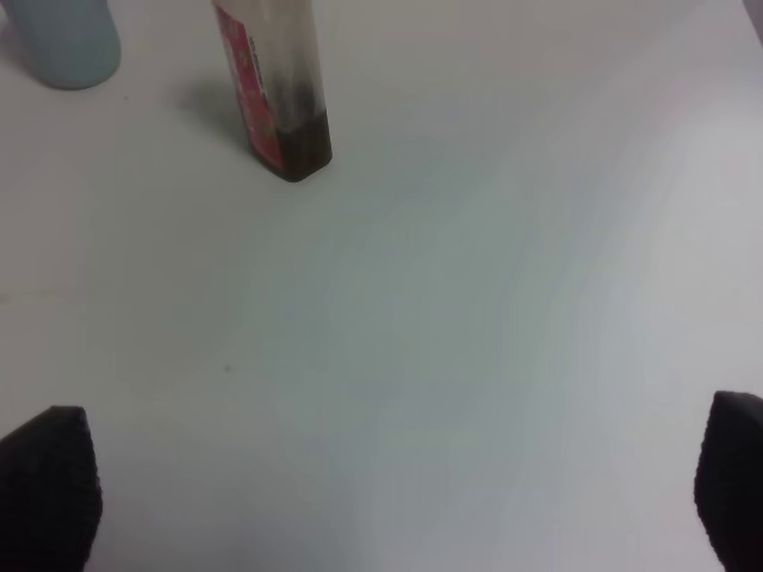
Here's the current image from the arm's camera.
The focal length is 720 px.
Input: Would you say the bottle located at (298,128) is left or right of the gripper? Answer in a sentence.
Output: Pretty sure it's left.
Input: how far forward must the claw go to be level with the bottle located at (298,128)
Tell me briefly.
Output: Approximately 33.5 cm.
